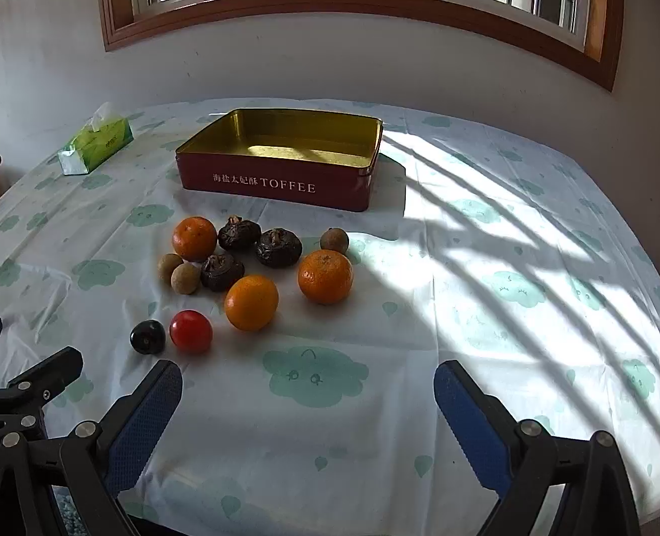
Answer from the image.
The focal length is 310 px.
For this image, is the camera closer to the spot at pixel (333,355) or not, when compared with the spot at pixel (295,18)?
Options: Yes | No
Yes
Quick one: depth of the spot at pixel (500,335)?
Options: 57mm | 432mm | 219mm | 111mm
219mm
Compute the depth of the spot at pixel (339,383) in camera coordinates.
Options: 191mm | 126mm
191mm
Hey, which is nearer the camera, the spot at pixel (441,223) or the spot at pixel (166,42)?
Options: the spot at pixel (441,223) | the spot at pixel (166,42)
the spot at pixel (441,223)
